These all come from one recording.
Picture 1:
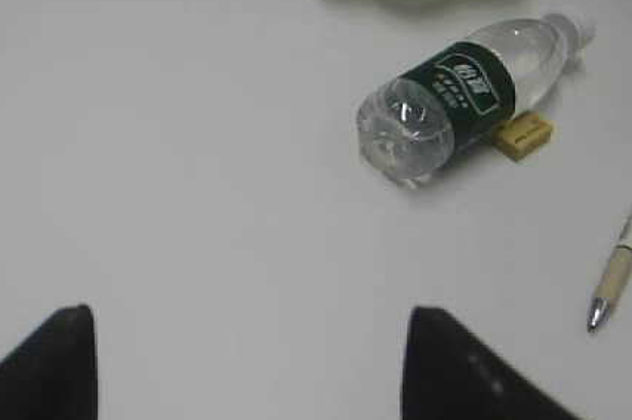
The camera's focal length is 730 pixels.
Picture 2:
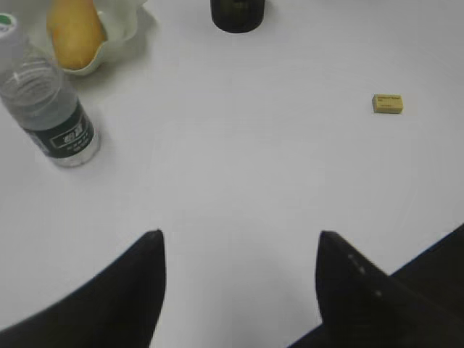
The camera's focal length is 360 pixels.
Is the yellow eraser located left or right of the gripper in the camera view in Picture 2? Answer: right
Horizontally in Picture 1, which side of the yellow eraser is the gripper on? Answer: left
